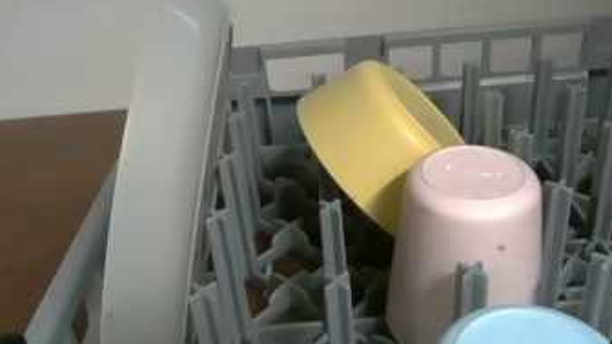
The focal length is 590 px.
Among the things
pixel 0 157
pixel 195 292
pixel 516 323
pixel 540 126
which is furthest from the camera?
pixel 0 157

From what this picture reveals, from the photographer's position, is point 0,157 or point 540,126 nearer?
point 540,126

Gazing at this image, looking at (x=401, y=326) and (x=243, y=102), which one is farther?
(x=243, y=102)

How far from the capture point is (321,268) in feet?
1.188

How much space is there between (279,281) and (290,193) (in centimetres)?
9.5

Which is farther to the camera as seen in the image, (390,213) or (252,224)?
(252,224)

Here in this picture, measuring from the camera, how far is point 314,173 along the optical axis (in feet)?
1.478

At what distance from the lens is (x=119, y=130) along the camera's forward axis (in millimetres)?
597

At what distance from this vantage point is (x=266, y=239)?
1.315 feet

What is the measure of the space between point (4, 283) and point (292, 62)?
0.265 meters

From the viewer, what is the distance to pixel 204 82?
7.37 inches

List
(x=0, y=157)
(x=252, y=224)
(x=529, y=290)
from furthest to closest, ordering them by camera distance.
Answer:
(x=0, y=157), (x=252, y=224), (x=529, y=290)

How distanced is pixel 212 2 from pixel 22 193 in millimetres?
365

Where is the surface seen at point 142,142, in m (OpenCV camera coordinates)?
(-0.047, -0.009, 0.173)

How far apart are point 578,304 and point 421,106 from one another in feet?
0.456

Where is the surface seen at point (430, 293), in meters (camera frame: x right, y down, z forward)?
(0.055, 0.054, 0.262)

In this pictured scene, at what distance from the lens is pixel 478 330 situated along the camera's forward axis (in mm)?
184

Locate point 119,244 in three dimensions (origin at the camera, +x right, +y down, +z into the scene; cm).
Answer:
(-5.4, 2.1, 17.2)

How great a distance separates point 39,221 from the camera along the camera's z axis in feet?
1.527

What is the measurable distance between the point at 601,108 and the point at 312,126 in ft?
0.923

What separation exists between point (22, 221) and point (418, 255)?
33.8 cm

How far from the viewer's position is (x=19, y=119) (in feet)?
2.112

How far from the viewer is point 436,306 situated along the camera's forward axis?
26.2 centimetres
